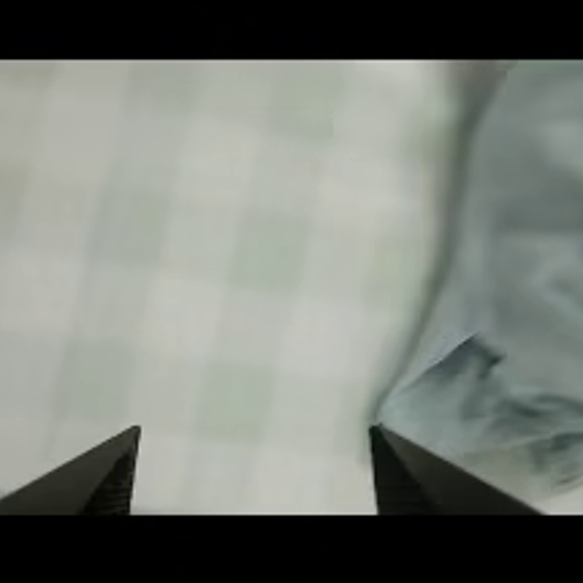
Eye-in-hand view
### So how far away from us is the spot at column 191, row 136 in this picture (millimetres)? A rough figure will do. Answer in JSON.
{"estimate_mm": 347}

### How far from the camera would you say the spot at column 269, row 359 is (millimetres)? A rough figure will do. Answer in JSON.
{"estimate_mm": 349}

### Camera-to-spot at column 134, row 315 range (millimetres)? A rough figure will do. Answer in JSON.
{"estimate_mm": 339}

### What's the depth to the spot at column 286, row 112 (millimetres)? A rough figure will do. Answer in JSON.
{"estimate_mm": 356}

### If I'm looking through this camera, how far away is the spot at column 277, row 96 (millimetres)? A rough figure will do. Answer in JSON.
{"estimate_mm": 355}

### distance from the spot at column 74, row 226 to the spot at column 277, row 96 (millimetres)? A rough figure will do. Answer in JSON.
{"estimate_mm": 135}

